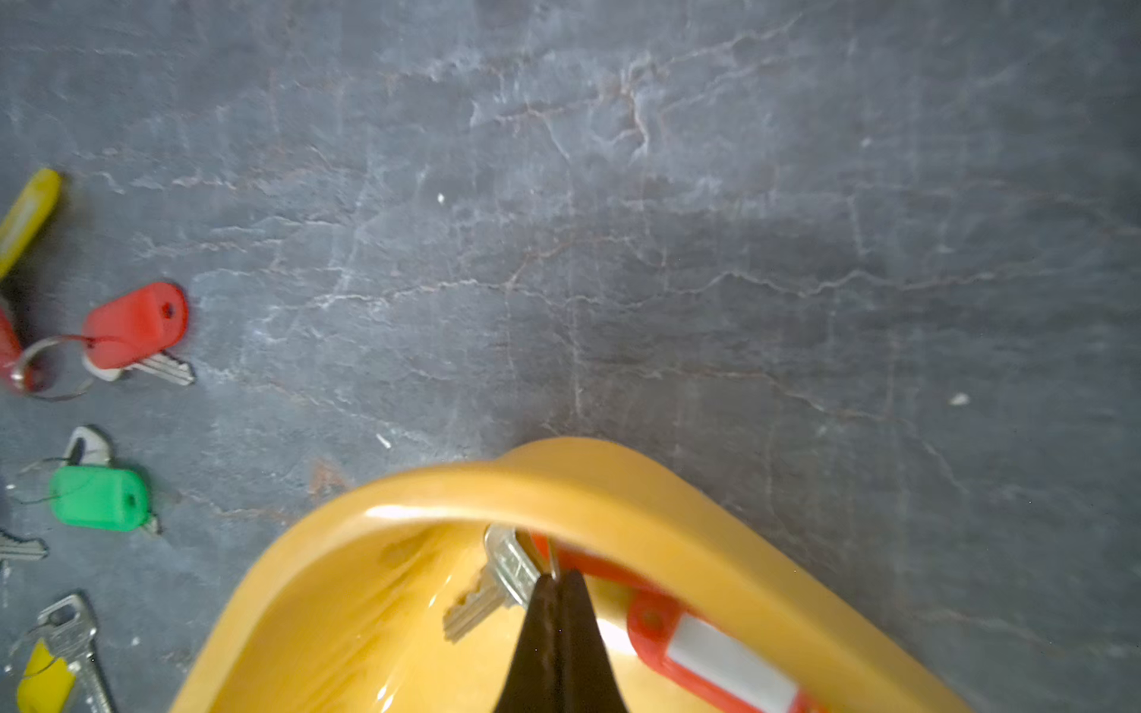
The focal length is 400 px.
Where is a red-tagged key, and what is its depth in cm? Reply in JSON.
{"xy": [136, 325], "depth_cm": 14.5}
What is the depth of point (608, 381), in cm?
10.8
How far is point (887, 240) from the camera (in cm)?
9.1
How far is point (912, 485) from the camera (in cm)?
9.2
